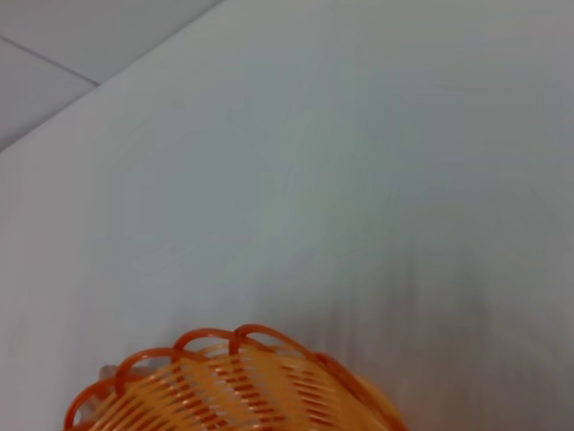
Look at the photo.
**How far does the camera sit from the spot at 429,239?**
24.6 centimetres

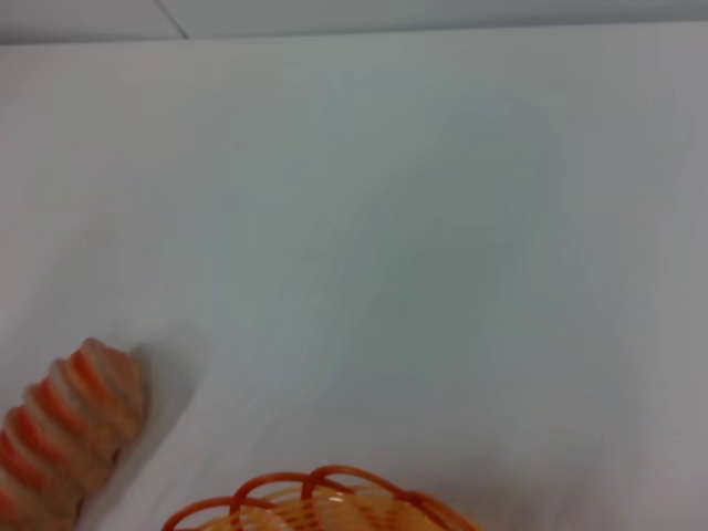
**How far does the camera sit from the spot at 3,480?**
31.0 centimetres

